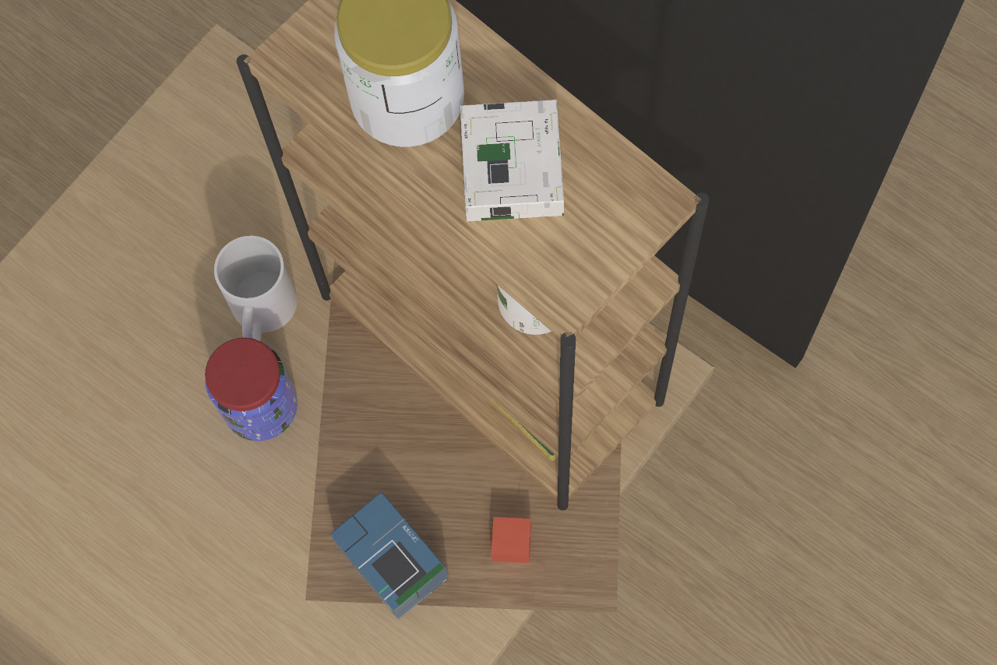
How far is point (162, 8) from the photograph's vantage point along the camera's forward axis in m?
2.954

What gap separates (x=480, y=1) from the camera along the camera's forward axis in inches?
92.42

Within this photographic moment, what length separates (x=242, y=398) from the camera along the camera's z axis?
1703mm

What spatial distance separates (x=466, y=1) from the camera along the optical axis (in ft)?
7.803

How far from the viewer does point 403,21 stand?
1.217m

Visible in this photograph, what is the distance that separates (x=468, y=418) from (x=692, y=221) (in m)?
0.530

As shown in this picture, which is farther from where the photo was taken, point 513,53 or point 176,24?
point 176,24

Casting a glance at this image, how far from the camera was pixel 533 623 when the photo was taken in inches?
101.99

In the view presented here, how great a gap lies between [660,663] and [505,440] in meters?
0.898

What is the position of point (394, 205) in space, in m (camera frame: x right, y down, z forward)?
(-0.091, -0.111, 1.500)

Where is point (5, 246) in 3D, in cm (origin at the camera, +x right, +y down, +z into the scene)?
(-81.3, -14.2, 281.7)

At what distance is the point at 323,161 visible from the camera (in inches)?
59.68

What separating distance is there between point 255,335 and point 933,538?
1.258 meters

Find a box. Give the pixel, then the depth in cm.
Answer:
(512, 160), 128.9 cm

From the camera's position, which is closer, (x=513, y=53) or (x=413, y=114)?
(x=413, y=114)

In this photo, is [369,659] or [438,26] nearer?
[438,26]

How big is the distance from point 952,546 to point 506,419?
1.089 metres

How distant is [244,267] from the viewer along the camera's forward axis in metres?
1.845
